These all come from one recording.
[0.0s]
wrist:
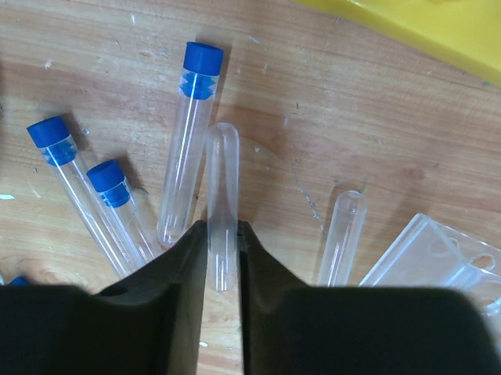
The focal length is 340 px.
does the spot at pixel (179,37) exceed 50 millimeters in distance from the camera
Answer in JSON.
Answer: {"estimate": true}
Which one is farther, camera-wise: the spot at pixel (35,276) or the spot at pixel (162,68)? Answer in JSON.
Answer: {"estimate": "spot at pixel (35,276)"}
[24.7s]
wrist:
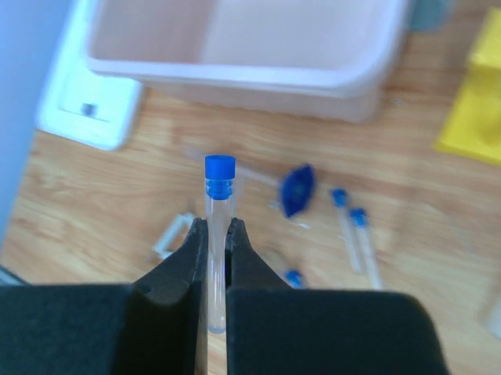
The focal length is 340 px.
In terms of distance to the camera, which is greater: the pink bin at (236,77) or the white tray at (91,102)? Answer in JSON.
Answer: {"estimate": "white tray"}
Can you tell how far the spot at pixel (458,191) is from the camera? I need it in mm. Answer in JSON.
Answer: {"estimate_mm": 298}
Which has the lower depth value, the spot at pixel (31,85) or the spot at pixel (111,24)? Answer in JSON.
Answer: {"estimate": "spot at pixel (111,24)"}
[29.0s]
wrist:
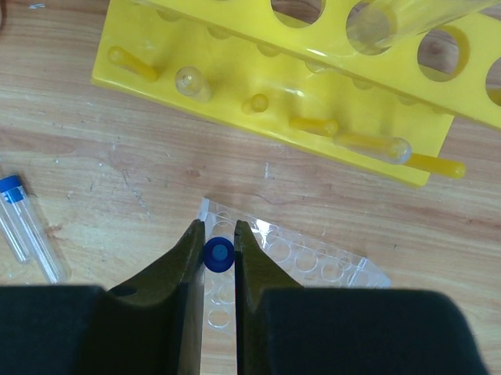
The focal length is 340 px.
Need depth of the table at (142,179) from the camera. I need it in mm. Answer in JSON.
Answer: {"estimate_mm": 230}
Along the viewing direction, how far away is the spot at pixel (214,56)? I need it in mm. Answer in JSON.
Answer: {"estimate_mm": 205}
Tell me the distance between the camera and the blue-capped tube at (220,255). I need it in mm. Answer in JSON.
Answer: {"estimate_mm": 133}
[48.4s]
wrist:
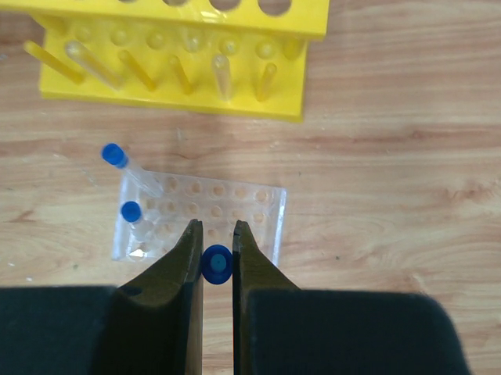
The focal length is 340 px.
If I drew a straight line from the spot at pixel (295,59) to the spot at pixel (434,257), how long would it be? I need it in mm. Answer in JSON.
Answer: {"estimate_mm": 213}
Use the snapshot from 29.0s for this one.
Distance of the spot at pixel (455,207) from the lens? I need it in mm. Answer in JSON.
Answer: {"estimate_mm": 254}
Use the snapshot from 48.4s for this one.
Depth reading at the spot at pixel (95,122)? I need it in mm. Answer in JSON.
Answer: {"estimate_mm": 298}
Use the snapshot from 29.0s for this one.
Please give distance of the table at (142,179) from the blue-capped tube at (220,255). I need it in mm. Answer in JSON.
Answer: {"estimate_mm": 121}
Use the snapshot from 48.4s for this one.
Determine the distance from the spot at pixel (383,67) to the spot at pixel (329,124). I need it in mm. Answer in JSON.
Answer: {"estimate_mm": 72}
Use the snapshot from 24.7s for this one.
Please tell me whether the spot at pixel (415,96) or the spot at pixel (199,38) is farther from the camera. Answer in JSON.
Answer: {"estimate": "spot at pixel (199,38)"}
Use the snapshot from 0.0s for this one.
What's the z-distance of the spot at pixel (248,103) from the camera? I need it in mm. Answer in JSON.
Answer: {"estimate_mm": 125}
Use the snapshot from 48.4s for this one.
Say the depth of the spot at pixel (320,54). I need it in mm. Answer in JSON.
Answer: {"estimate_mm": 306}
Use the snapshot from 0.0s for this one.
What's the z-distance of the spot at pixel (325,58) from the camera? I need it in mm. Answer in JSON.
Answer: {"estimate_mm": 118}
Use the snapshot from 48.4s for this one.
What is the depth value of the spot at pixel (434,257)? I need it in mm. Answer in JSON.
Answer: {"estimate_mm": 305}
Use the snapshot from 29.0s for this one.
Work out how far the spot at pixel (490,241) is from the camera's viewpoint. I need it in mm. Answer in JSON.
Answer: {"estimate_mm": 262}
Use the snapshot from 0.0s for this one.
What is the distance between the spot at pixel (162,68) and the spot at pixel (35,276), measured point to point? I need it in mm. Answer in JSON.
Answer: {"estimate_mm": 127}
